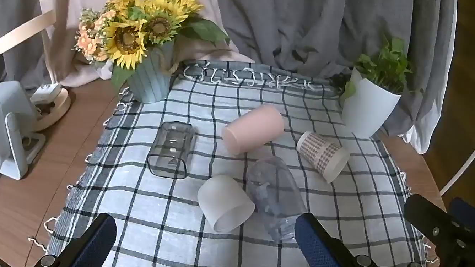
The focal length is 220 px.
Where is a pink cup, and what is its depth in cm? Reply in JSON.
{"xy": [258, 127], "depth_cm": 39.1}
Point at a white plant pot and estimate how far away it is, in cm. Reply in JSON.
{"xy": [366, 109], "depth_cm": 40.3}
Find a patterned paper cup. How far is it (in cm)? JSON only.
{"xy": [327, 156], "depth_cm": 34.5}
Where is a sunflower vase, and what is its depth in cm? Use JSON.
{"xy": [149, 84], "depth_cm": 48.6}
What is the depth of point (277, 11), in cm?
44.1
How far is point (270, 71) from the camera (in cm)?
57.9
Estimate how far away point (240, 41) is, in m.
0.58
